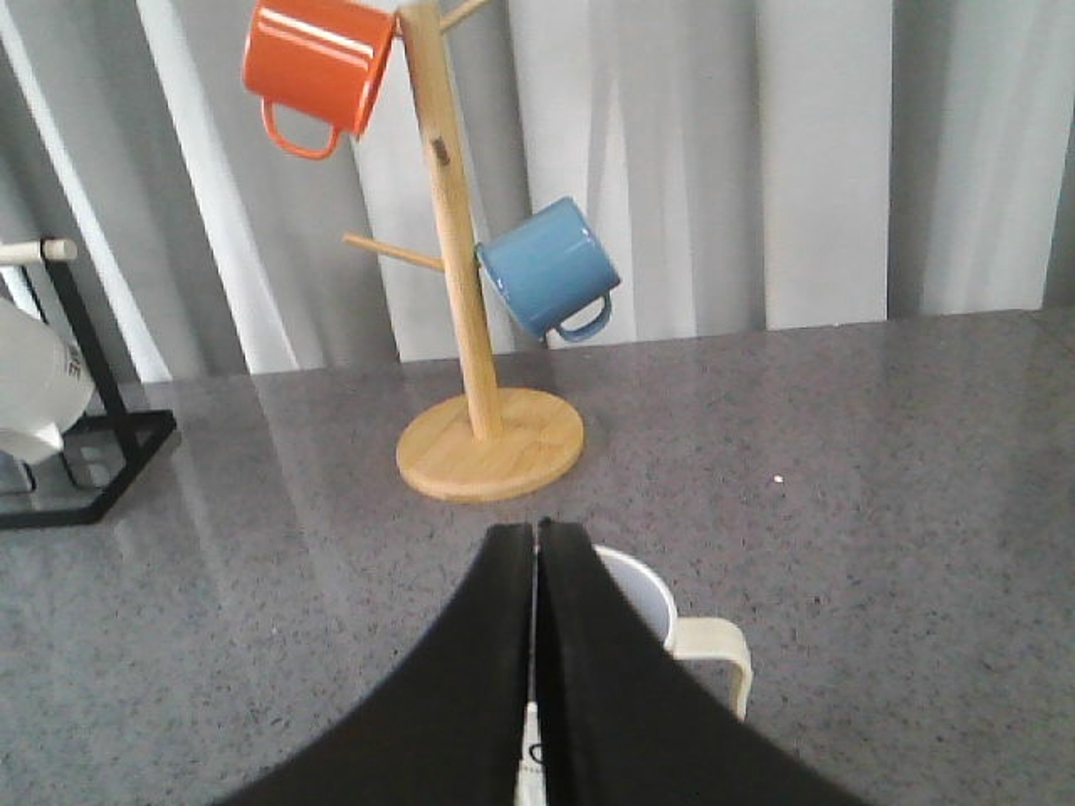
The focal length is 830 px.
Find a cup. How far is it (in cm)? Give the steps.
Location: (550, 267)
Opposite edges: (508, 306), (604, 249)
Size in the image = sqrt((604 - 508)^2 + (306 - 249)^2) = 112 px
Actual size ≈ 6.7 cm
Depth = focal length * actual size / size in the image = 830 * 6.7 / 112 = 49.7 cm
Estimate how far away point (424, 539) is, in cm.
50.4
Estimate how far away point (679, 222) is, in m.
0.663
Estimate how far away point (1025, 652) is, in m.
0.383
